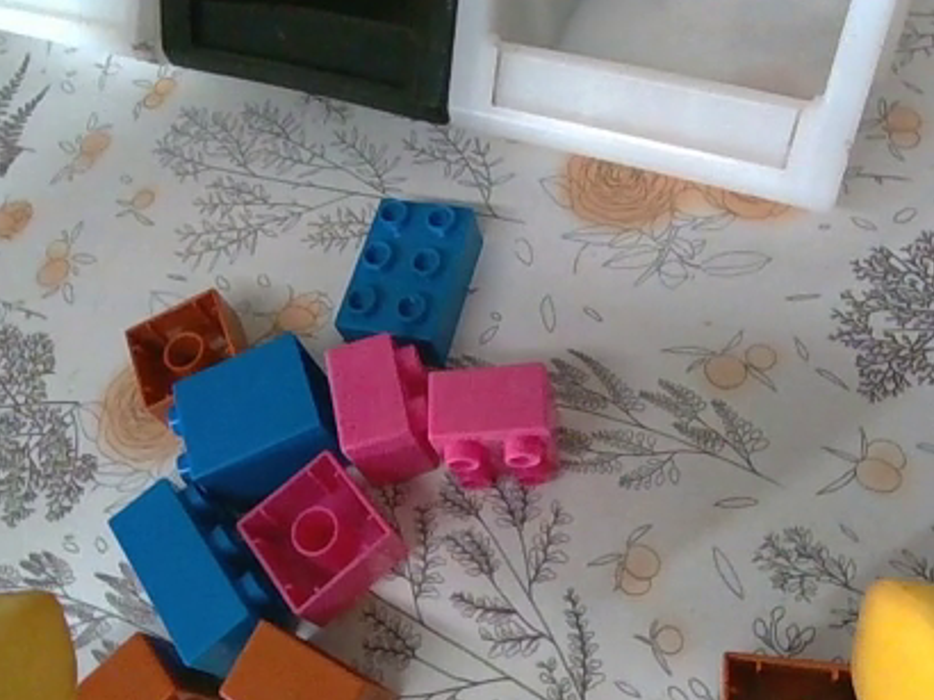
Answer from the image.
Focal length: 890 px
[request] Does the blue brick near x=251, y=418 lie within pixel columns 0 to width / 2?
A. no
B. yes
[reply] B
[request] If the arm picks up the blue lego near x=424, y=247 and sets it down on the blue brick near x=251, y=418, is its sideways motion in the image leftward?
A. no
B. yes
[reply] B
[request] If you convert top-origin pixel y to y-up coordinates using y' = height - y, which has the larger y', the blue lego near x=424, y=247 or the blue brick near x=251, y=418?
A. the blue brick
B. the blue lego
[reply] B
